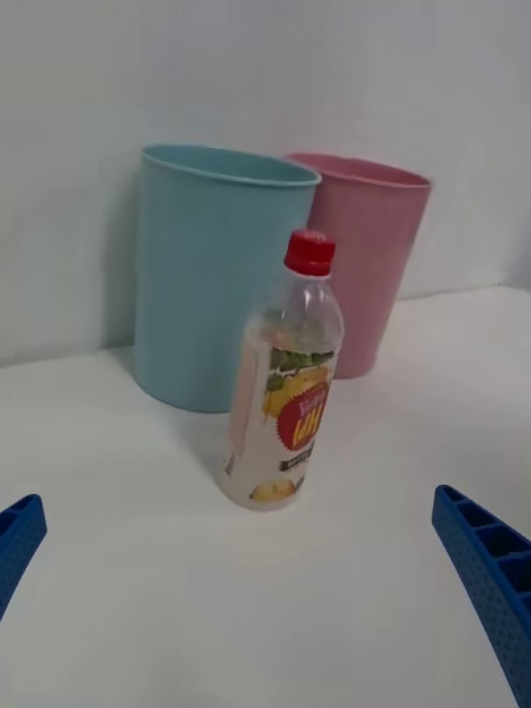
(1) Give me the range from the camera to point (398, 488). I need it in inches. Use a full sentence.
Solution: The z-distance from the camera to point (398, 488) is 17.4 in.
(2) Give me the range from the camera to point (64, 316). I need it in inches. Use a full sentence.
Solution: The z-distance from the camera to point (64, 316) is 20.9 in.
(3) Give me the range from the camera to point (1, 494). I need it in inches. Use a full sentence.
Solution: The z-distance from the camera to point (1, 494) is 14.4 in.
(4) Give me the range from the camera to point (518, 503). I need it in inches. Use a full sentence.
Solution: The z-distance from the camera to point (518, 503) is 17.6 in.
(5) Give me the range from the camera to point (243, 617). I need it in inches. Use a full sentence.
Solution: The z-distance from the camera to point (243, 617) is 12.1 in.
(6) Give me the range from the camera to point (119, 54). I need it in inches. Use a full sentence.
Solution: The z-distance from the camera to point (119, 54) is 17.7 in.
